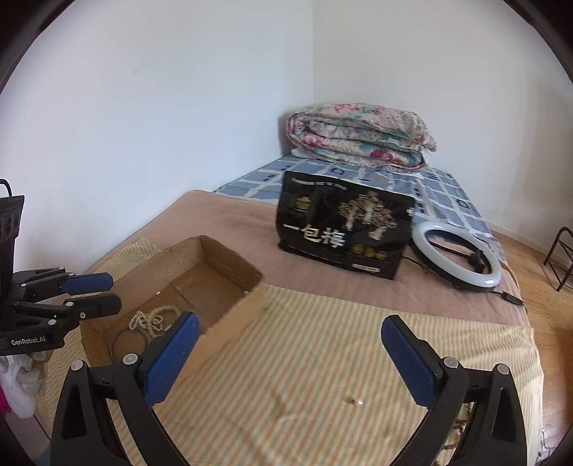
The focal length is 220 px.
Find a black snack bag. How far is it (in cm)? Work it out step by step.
Pixel: (337, 222)
Opposite edges: (332, 265), (353, 182)
Size in the image = √((353 − 332)² + (265 − 182)²) = 86 px
True size ≈ 14.8 cm
Depth = focal length × true size / size in the image = 220 × 14.8 / 86 = 37.9 cm
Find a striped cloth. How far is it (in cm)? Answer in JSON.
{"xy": [267, 400], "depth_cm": 20.5}
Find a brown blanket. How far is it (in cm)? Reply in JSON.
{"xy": [243, 224], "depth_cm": 51.5}
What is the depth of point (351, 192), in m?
0.339
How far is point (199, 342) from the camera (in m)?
0.211
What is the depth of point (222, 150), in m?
0.733
